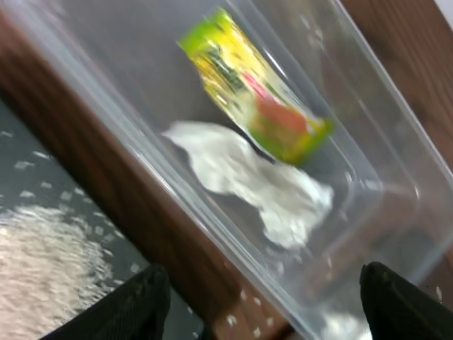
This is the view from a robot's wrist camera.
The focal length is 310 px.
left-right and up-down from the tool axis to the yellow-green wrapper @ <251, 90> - left by 0.8 centimeters and up by 2.4 centimeters
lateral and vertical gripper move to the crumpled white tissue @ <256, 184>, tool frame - left by 0.5 centimeters and down by 4.1 centimeters
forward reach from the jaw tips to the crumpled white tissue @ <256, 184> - 13.5 centimeters
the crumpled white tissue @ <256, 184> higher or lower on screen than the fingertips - higher
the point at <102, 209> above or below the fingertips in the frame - above
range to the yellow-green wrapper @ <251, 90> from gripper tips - 17.1 centimeters
